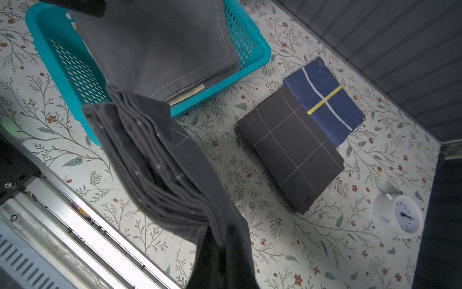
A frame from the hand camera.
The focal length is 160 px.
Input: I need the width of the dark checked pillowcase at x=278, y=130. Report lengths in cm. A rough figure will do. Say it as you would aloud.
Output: twenty-four centimetres
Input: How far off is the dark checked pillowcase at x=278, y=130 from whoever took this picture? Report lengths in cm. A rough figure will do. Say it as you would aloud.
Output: thirty-eight centimetres
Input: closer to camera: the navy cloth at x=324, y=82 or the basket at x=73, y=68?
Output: the basket
